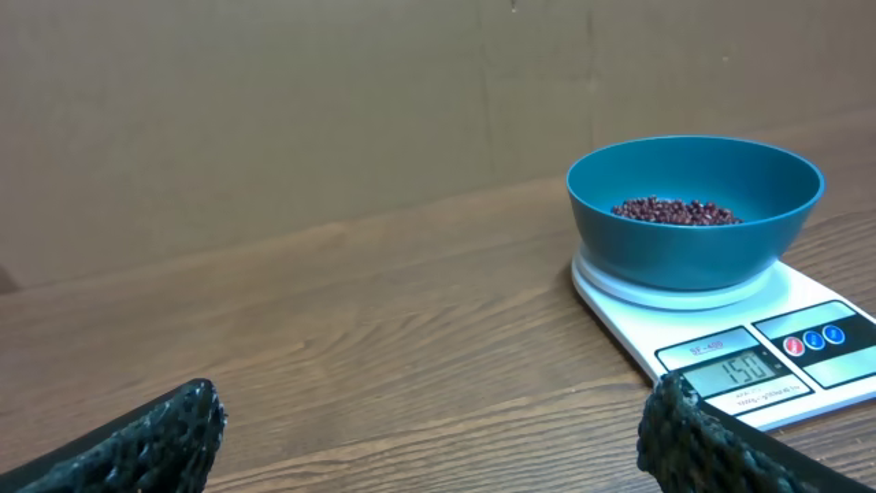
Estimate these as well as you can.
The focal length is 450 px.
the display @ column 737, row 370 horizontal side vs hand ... Right
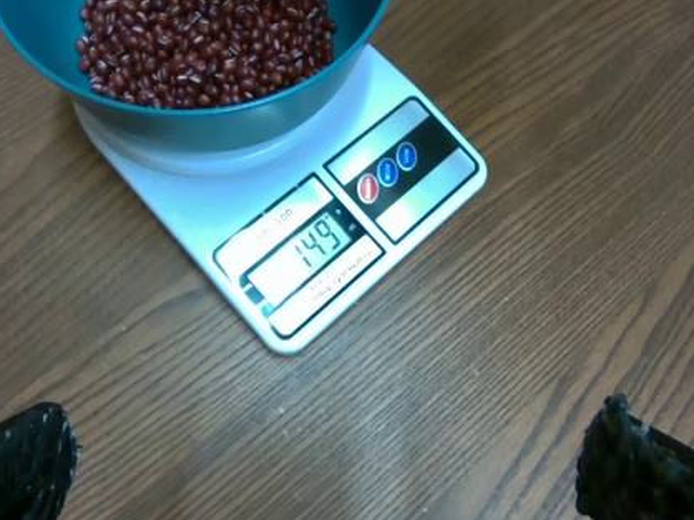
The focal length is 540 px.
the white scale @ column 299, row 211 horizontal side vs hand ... Left
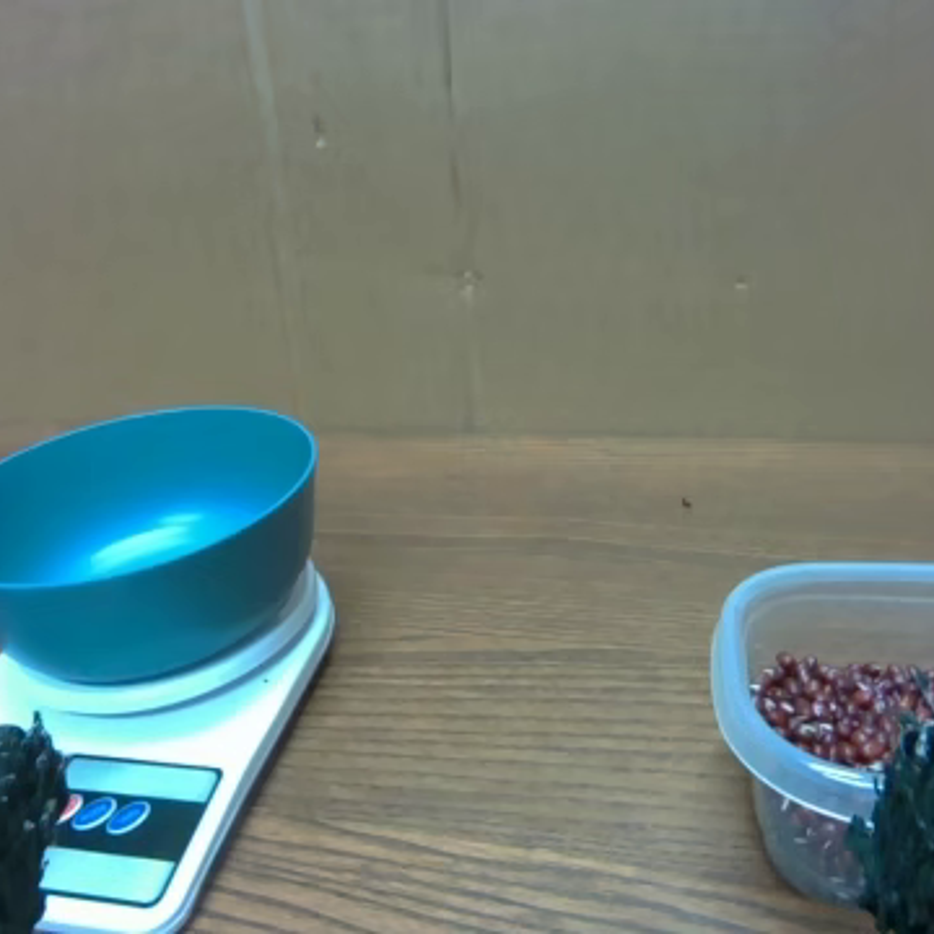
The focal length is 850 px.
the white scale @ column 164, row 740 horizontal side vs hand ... Left
